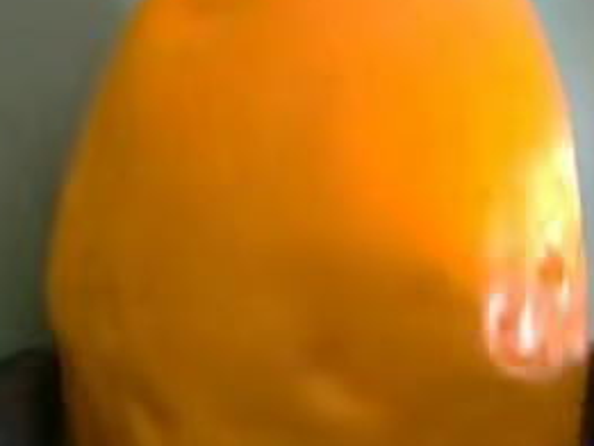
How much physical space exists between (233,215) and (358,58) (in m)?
0.02

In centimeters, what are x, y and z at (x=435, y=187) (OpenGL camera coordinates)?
(1.1, 0.3, -7.5)

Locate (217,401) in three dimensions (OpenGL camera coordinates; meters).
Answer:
(-0.007, -0.015, -0.074)

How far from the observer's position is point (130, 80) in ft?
0.27

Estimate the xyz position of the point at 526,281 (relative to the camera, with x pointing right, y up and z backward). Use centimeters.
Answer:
(2.0, -0.5, -8.0)

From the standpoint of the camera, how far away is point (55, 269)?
0.09 metres

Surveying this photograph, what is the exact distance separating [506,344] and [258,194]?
0.083 feet

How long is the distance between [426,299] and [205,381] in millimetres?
19

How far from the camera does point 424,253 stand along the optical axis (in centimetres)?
7.4

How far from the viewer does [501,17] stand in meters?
0.09

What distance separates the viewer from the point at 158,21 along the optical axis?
0.270ft

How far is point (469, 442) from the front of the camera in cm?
7.7

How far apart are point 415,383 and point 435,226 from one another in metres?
0.01

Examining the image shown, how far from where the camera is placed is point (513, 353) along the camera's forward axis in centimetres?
7.9

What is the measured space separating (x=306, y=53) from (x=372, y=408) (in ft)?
0.10

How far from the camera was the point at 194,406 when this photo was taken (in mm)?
74

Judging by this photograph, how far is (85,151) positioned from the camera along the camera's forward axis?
0.281ft
